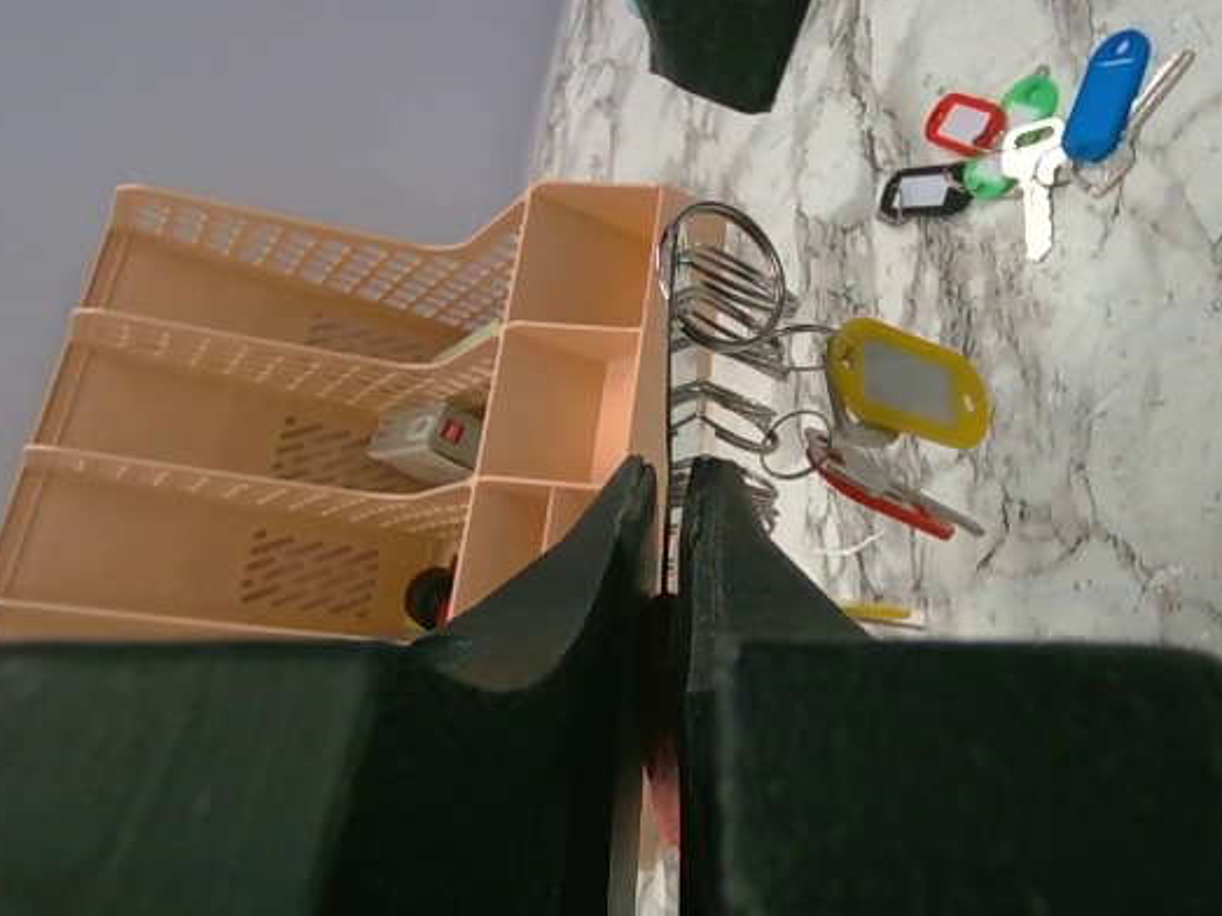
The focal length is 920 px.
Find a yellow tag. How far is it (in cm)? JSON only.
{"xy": [905, 384], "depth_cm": 18.9}
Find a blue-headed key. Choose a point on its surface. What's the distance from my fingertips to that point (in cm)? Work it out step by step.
Where the fingertips would meet: at (679, 481), depth ≈ 14.9 cm
Blue-headed key: at (1118, 68), depth ≈ 31.0 cm
Forward = object depth − fingertip depth = 31.0 − 14.9 = 16.1 cm
Right of the fingertips ≈ 14.2 cm
Down from the fingertips ≈ -12.0 cm
Total distance = √(forward² + right² + down²) = √(16.1² + 14.2² + (-12.0)²) = 24.6 cm
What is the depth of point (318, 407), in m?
0.65
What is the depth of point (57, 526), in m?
0.55
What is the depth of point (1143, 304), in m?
0.28
